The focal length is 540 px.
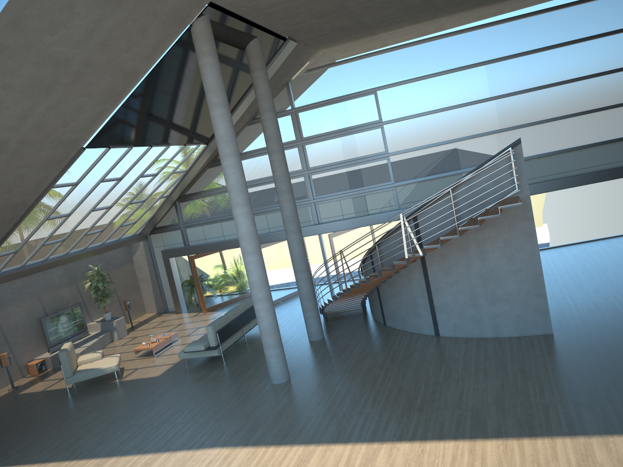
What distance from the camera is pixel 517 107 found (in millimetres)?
14592

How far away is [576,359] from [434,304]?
2935 mm

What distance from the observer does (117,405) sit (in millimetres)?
11054

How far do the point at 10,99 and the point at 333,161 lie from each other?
9.29m

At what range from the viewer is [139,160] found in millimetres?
13055

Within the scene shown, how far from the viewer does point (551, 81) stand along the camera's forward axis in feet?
47.2

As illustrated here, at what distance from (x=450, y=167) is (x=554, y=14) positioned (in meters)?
4.72

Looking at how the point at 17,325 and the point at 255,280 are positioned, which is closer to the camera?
the point at 255,280

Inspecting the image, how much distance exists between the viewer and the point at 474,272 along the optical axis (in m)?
10.3

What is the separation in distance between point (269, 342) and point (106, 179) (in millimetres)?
5850

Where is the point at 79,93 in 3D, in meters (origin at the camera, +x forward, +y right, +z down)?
(9.17, -3.94, -2.37)

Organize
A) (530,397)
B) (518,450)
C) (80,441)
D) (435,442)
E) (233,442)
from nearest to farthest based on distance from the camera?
(518,450) → (435,442) → (530,397) → (233,442) → (80,441)

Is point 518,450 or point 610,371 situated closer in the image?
point 518,450

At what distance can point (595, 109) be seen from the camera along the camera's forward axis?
14257mm

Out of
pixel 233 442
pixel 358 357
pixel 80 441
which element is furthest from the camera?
pixel 358 357

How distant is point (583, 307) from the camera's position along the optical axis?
1092 centimetres

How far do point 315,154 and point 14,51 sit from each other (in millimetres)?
9557

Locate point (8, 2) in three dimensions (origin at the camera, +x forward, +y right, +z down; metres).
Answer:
(6.55, -3.67, -2.80)

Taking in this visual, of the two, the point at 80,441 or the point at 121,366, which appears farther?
the point at 121,366

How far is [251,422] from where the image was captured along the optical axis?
8.91 m

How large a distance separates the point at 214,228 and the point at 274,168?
6.17 meters

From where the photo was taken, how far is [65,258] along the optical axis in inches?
599

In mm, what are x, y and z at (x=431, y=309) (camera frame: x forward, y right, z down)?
(11030, 2457, 1549)
